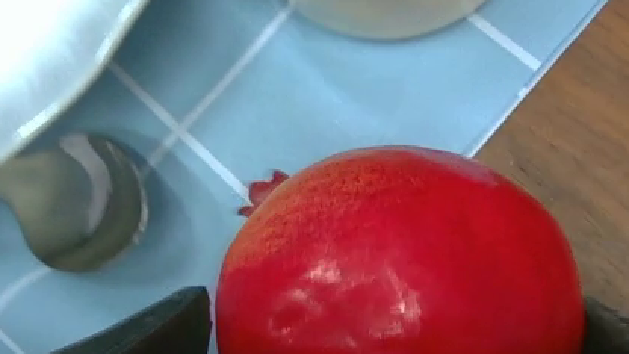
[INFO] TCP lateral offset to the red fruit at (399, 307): Right by 4 mm
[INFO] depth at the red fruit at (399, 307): 105 mm
